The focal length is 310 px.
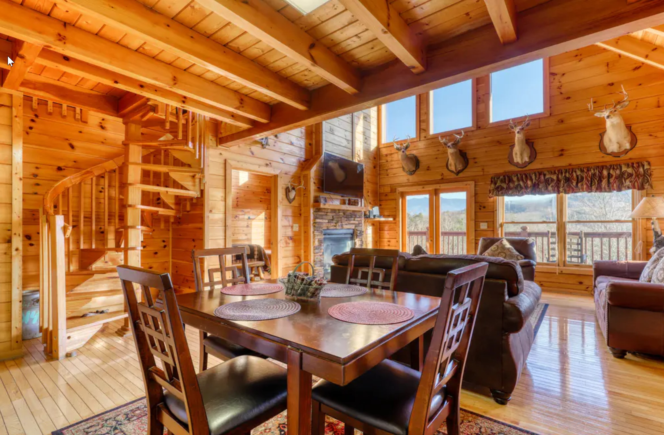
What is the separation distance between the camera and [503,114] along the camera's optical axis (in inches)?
235

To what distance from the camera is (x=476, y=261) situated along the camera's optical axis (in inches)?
82.9

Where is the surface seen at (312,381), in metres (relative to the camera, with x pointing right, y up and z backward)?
(-0.13, -1.15, -2.18)

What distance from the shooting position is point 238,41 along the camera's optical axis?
2258 millimetres

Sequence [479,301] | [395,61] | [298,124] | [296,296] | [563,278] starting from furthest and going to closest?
[563,278] > [298,124] > [395,61] > [296,296] > [479,301]

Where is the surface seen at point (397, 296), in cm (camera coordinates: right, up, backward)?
(38, -46, -181)

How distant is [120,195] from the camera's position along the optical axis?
4.00 m

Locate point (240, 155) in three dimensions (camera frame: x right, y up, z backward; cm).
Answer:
(-137, 92, -468)

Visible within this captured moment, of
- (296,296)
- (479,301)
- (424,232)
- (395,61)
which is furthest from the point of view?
(424,232)

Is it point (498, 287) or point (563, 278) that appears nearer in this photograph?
point (498, 287)

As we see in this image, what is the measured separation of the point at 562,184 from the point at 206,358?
19.2ft

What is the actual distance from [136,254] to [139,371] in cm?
145

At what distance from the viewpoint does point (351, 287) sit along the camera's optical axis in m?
2.08

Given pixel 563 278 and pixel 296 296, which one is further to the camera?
pixel 563 278

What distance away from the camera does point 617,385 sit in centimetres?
222

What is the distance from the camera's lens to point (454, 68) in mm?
2199

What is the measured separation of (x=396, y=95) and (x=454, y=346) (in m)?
1.97

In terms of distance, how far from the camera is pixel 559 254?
5.42 metres

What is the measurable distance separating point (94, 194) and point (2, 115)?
3.68 ft

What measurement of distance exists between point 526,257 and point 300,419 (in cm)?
470

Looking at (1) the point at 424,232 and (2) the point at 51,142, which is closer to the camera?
(2) the point at 51,142

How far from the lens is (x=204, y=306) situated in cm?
159

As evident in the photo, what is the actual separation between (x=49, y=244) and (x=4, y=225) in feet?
1.19
